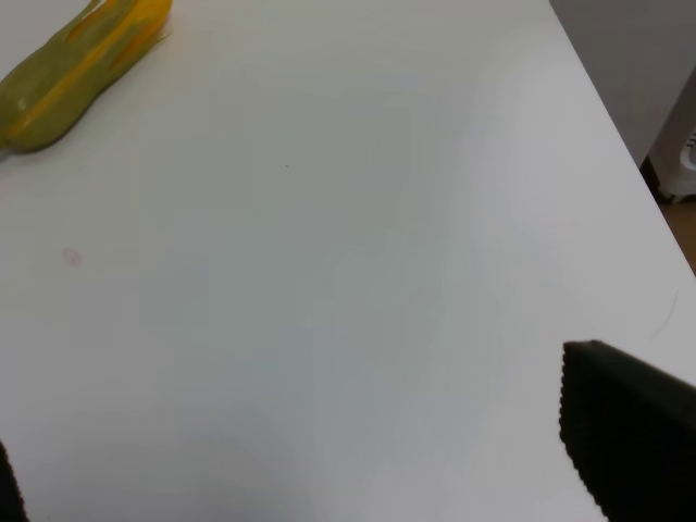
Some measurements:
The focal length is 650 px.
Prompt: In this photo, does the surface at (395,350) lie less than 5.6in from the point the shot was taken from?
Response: no

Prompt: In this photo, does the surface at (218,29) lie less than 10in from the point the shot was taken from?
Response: no

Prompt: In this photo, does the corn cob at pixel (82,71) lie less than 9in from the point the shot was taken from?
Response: no

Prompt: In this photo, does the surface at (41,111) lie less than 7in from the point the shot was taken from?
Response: no

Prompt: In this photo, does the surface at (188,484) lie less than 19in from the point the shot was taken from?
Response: yes

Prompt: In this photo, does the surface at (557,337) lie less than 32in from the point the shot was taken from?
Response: yes

